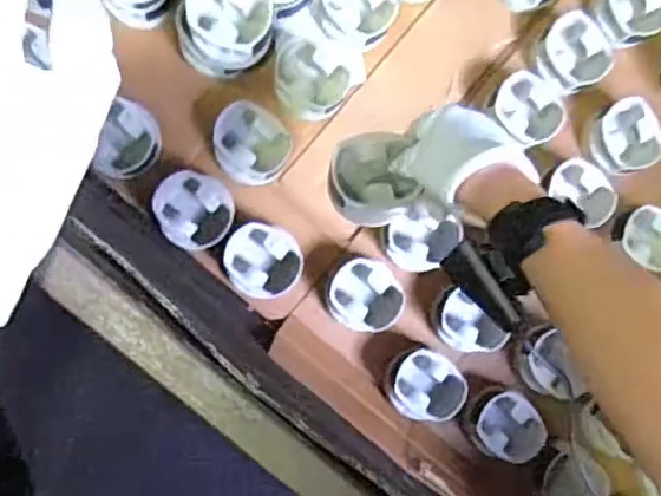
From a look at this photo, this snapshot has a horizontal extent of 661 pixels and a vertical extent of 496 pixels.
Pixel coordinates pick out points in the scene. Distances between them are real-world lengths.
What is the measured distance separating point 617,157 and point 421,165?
0.332m

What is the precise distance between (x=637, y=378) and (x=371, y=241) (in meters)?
0.406

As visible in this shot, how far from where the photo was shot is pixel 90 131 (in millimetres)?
286

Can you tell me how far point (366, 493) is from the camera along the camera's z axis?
0.987 ft

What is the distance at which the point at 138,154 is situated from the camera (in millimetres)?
708

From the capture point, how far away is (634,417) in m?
0.367

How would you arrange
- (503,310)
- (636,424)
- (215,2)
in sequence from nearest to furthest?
(636,424), (503,310), (215,2)

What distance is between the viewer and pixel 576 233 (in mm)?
413

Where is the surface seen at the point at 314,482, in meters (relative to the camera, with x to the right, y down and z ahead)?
(-0.006, 0.100, 0.296)

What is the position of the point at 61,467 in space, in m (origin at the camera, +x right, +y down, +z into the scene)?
(-0.157, 0.130, 0.419)

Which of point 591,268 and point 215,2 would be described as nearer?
point 591,268

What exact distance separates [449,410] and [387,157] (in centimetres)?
28.0

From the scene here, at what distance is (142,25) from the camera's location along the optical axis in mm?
715

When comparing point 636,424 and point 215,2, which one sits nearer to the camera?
point 636,424

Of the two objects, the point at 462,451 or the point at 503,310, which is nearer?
the point at 503,310

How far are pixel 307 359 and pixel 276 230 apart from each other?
0.135 m

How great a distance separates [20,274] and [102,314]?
0.034 meters

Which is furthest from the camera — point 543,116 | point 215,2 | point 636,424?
point 543,116

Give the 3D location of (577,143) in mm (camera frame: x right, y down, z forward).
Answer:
(282, -117, 800)

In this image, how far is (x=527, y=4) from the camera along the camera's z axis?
0.751 metres

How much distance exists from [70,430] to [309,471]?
0.194 metres

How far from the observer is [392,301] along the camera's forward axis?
72.2 cm

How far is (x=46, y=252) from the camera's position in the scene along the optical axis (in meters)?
0.280
